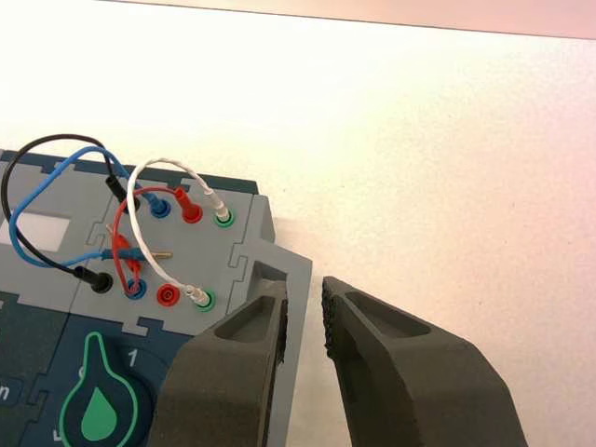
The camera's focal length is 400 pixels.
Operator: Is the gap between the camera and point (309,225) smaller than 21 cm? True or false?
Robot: False
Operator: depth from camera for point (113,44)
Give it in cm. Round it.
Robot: Around 45 cm
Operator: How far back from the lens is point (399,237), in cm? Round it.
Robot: Around 35 cm
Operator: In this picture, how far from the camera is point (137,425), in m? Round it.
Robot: Around 0.20 m
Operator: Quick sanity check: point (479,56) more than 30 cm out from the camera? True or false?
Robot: True
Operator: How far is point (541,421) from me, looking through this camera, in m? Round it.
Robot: Around 0.30 m
